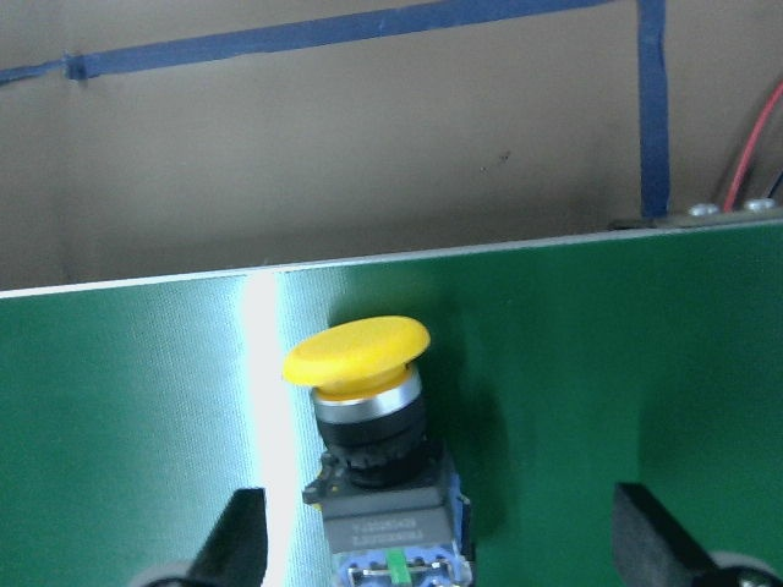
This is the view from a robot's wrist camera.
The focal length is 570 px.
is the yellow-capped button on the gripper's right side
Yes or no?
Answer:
No
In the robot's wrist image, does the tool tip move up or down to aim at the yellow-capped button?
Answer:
Up in the wrist-cam view.
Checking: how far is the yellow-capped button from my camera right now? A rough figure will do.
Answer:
It's about 140mm away.
